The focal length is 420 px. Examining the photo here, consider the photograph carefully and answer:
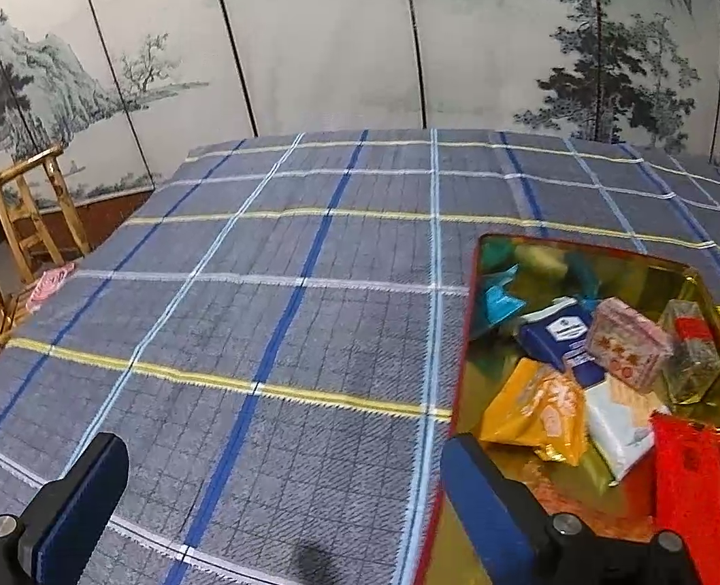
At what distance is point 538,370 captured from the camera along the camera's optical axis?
21.8 cm

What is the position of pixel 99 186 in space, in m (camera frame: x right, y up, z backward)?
(-1.026, 0.451, -1.410)

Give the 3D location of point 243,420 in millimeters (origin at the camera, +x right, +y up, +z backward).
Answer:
(-66, -75, -229)

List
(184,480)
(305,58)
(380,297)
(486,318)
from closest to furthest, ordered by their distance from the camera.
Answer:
(184,480), (486,318), (380,297), (305,58)

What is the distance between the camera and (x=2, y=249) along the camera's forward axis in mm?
2024

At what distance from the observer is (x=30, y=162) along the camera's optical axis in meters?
0.92

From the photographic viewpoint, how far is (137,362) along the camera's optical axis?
0.27 meters

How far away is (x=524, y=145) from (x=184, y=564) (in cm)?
60.2

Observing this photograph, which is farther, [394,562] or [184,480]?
[184,480]

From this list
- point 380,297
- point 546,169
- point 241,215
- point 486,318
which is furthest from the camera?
point 546,169

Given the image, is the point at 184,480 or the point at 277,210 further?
the point at 277,210

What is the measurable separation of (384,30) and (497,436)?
41.62 inches

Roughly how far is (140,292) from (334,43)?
0.93m

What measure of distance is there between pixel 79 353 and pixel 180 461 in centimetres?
15.5

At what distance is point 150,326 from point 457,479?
0.921 ft

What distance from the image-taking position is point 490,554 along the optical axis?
77 millimetres

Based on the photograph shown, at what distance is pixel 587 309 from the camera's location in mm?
253

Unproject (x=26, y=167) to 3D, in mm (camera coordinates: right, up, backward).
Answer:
(-965, 404, -916)

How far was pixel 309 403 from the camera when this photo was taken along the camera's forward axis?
237mm

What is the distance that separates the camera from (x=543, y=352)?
23.3 centimetres

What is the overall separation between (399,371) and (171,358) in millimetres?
158

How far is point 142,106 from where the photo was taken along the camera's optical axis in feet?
3.87

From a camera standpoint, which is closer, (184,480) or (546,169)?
(184,480)
